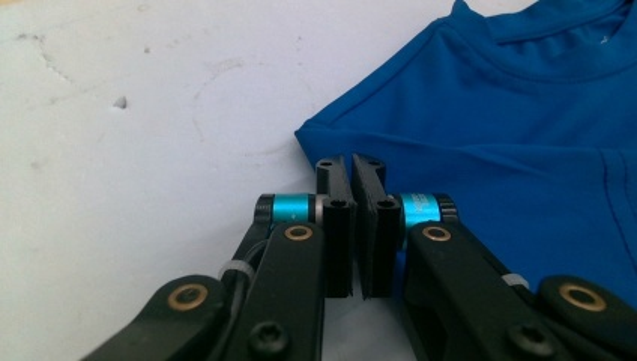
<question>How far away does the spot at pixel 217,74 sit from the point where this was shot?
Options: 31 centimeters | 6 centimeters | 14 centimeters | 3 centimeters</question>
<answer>14 centimeters</answer>
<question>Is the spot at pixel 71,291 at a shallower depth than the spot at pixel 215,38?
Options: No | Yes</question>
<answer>Yes</answer>
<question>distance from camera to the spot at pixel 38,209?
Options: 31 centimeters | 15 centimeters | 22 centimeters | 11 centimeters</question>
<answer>11 centimeters</answer>
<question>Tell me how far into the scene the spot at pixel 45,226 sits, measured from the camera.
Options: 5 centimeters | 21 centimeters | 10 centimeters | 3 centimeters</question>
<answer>10 centimeters</answer>
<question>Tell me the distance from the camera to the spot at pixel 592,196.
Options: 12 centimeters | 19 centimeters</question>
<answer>12 centimeters</answer>
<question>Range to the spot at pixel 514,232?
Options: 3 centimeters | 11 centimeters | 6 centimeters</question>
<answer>11 centimeters</answer>
